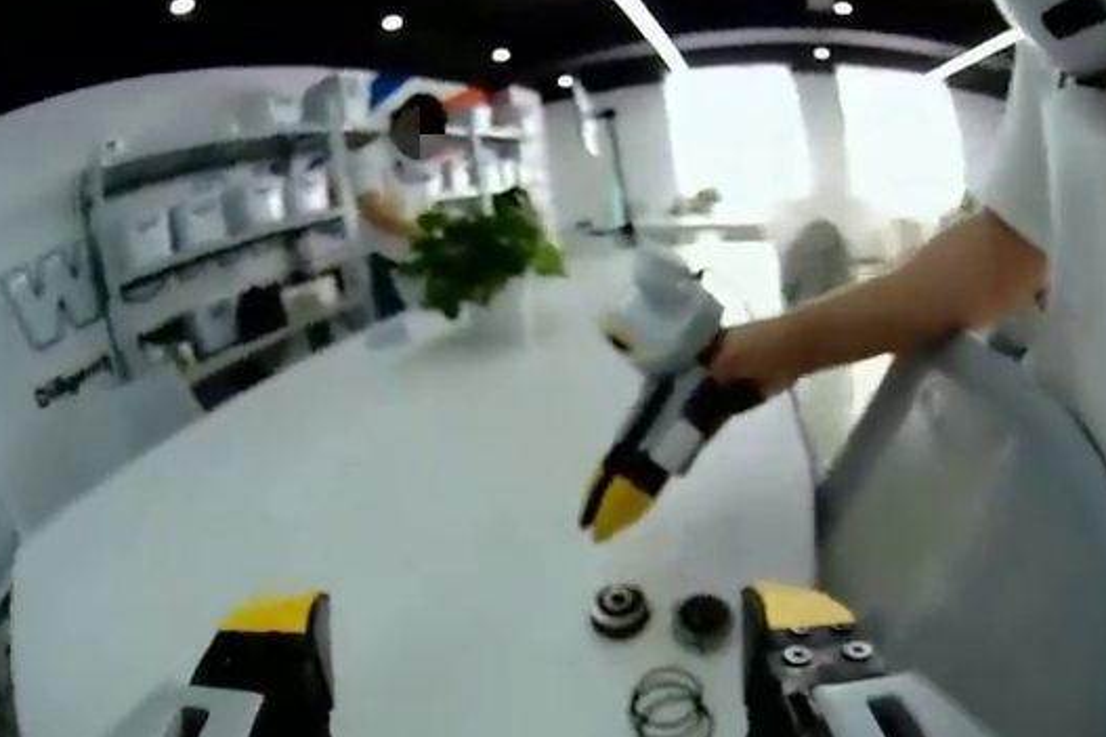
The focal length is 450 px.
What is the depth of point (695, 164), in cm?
437.7
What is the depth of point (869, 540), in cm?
26.2
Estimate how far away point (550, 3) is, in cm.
294.5
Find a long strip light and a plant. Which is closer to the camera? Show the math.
Long strip light: at (641, 17), depth ≈ 262.7 cm
Plant: at (466, 255), depth ≈ 86.2 cm
Depths: 86.2 < 262.7
Closer to the camera: plant
